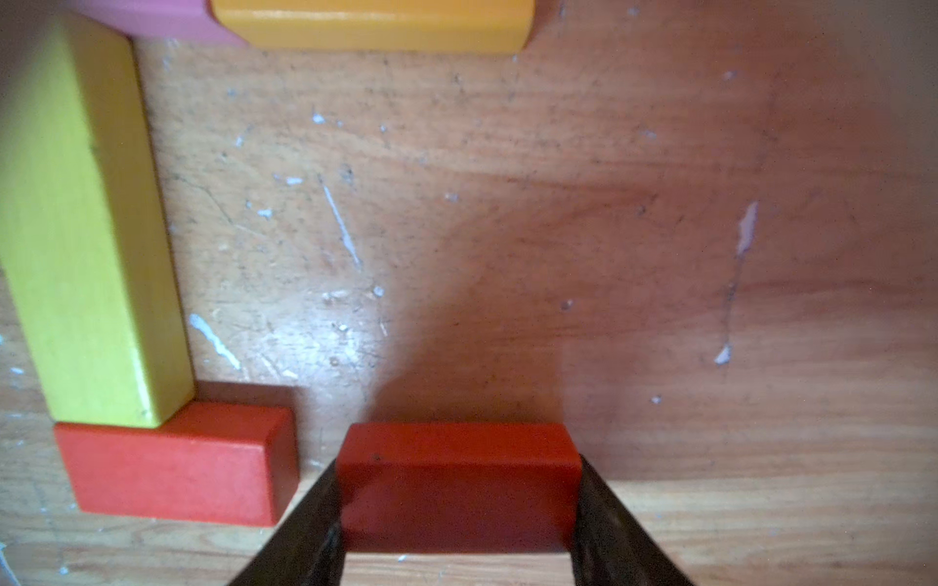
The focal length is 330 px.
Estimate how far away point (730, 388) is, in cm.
9.9
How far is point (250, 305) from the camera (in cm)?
9.6
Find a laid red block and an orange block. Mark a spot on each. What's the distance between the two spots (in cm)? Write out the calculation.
Laid red block: pixel (177, 462), depth ≈ 9.2 cm
Orange block: pixel (375, 25), depth ≈ 6.4 cm
Difference across the image ≈ 11.2 cm
Depth difference = 9.2 - 6.4 = 2.8 cm
Straight-line distance = √(difference across the image² + depth difference²) = √(11.2² + 2.8²) = 11.5 cm
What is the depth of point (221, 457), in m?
0.091
